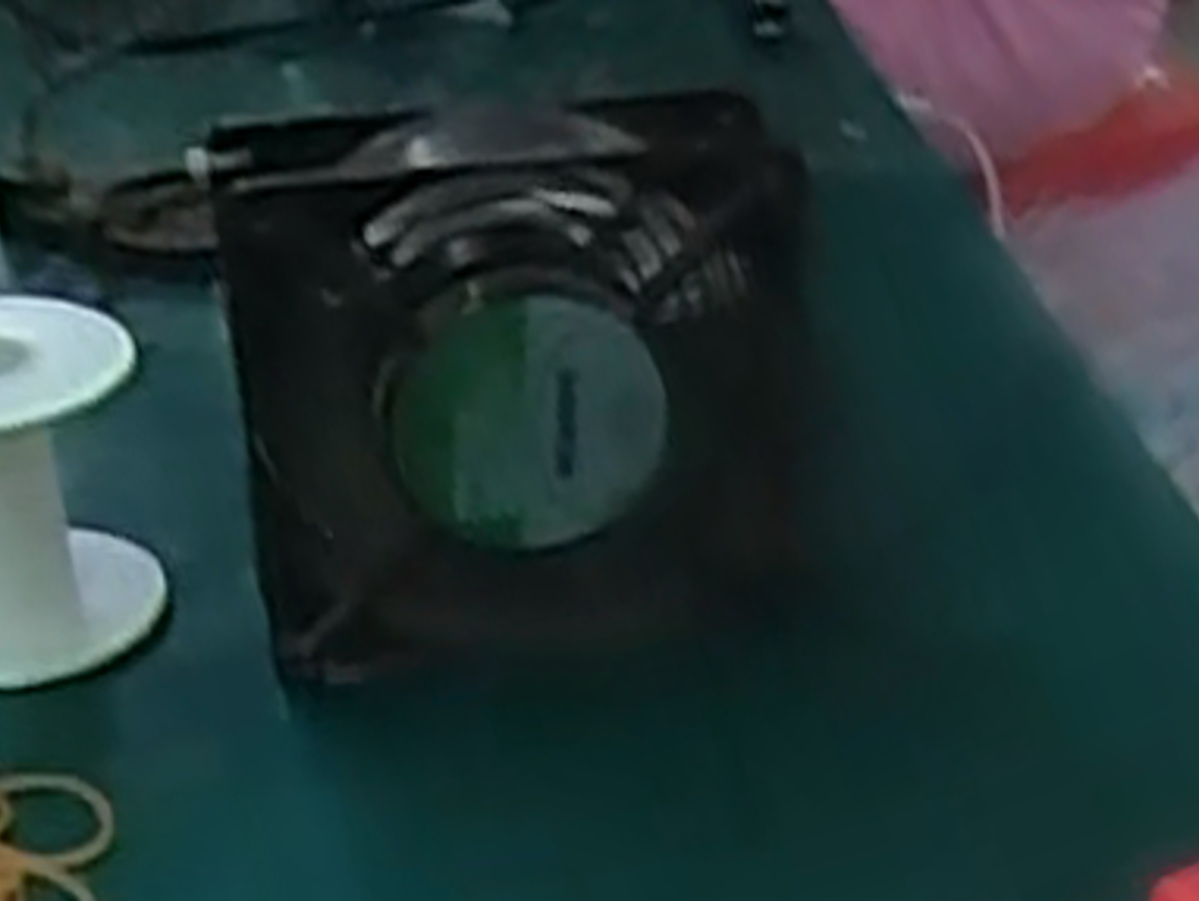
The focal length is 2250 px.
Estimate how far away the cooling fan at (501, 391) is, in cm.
50.4
